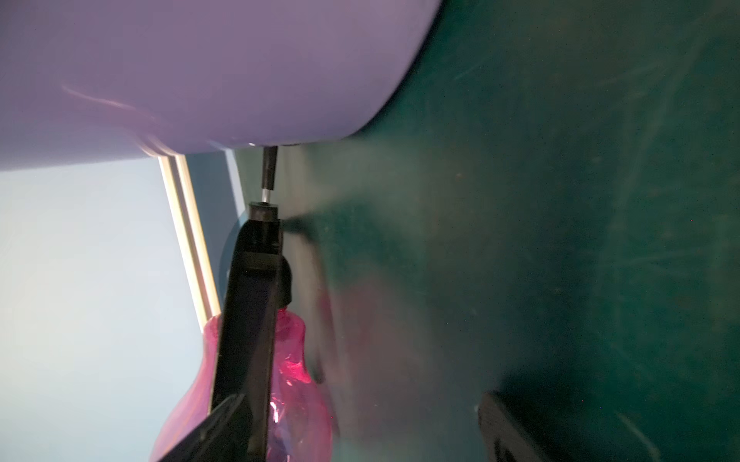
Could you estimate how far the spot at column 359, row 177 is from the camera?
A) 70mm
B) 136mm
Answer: B)
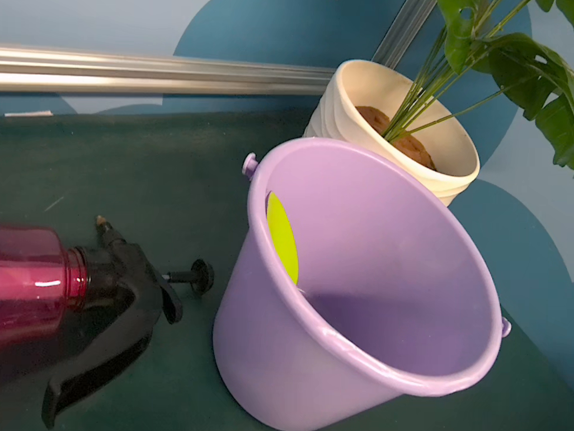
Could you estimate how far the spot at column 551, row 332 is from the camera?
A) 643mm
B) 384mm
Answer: A)
